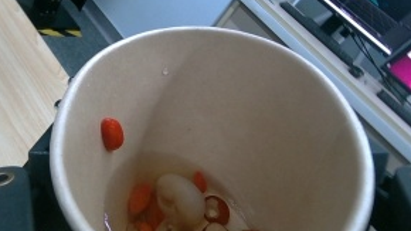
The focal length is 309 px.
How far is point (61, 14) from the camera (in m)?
1.714
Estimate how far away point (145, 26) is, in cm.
169.3
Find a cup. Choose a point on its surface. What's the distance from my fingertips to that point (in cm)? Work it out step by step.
Where the fingertips would meet: pixel (190, 121), depth: about 11.2 cm
Cup: pixel (221, 140), depth: about 12.6 cm
Ahead = object depth - fingertip depth = 12.6 - 11.2 = 1.4 cm
Right of the fingertips: about 1.4 cm
Down from the fingertips: about 0.9 cm
Straight-line distance = sqrt(ahead^2 + right^2 + down^2) = sqrt(1.4^2 + 1.4^2 + 0.9^2) = 2.2 cm
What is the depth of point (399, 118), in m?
1.164
